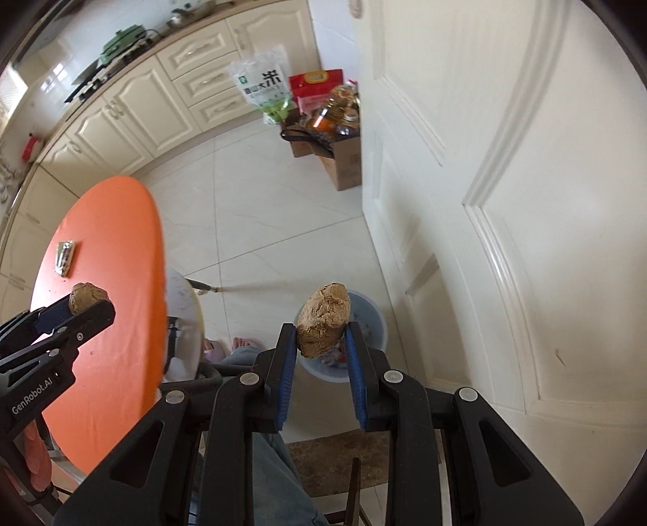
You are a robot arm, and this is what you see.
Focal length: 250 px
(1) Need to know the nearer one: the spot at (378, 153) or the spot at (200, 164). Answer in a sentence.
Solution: It looks like the spot at (378, 153) is nearer.
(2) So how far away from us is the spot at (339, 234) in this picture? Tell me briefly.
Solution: 42.8 inches.
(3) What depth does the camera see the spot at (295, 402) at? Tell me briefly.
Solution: About 34.2 inches.
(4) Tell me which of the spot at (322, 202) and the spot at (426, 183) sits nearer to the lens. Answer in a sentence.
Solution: The spot at (426, 183) is closest.
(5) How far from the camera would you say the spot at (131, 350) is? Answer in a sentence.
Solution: It's 8.5 inches away.
